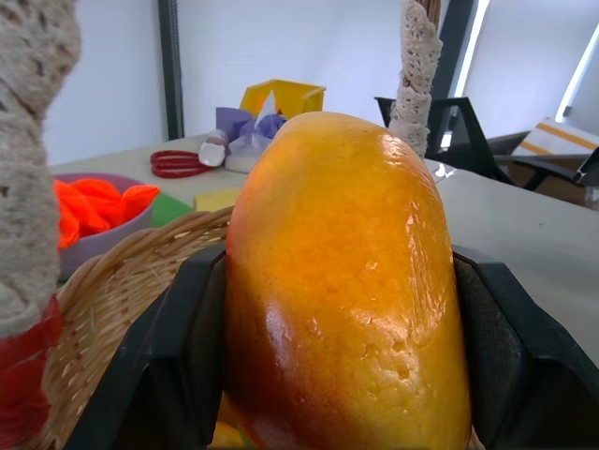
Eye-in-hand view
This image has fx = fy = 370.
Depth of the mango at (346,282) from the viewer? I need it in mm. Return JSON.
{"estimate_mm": 68}
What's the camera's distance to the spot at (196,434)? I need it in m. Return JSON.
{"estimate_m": 0.065}
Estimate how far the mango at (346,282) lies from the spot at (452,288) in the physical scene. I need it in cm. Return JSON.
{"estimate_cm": 2.5}
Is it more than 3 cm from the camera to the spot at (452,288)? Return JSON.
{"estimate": true}
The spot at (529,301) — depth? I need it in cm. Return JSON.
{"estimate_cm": 6.7}
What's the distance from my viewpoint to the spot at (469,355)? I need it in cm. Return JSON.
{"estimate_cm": 7.3}
